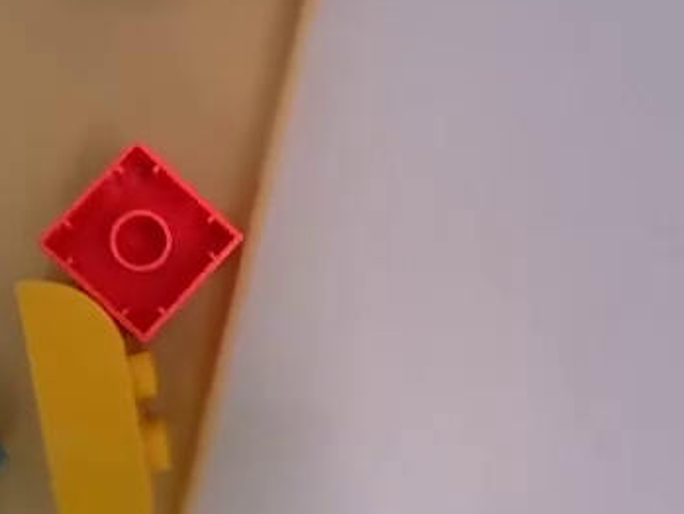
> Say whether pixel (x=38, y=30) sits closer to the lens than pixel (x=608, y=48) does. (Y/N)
Y
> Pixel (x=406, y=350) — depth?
about 19.9 centimetres
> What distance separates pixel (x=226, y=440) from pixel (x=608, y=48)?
about 14.6 centimetres
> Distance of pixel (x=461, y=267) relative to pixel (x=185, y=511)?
about 9.4 centimetres
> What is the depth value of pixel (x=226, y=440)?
about 18.7 centimetres
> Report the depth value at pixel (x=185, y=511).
about 18.3 centimetres
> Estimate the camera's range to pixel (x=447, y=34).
about 20.9 centimetres
